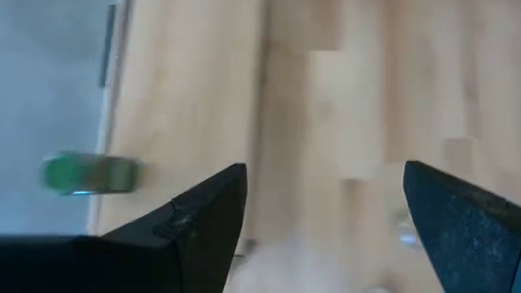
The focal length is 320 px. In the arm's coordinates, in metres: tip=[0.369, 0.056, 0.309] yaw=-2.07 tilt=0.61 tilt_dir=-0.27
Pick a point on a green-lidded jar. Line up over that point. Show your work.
Green-lidded jar: at (79, 172)
Going straight down, the gripper lands at: (339, 192)
Offset right in the picture ≈ -0.246 m
Offset up in the picture ≈ 0.014 m
Picture right, in the arm's axes = (cos(yaw), sin(yaw)) = (cos(-2.07), sin(-2.07)) = (-0.479, -0.878)
Picture up, in the arm's axes = (-sin(yaw), cos(yaw)) = (0.878, -0.479)
Move = offset right × picture right + offset up × picture up = -0.246 × (-0.479, -0.878) + 0.014 × (0.878, -0.479) = (0.130, 0.209) m
New position = tip + move = (0.369, 0.056) + (0.130, 0.209) = (0.499, 0.265) m
Length of the move = √(0.130² + 0.209²) = 0.246 m
Lined up to begin with (within 0.02 m)? 0.246 ≥ 0.02, so no
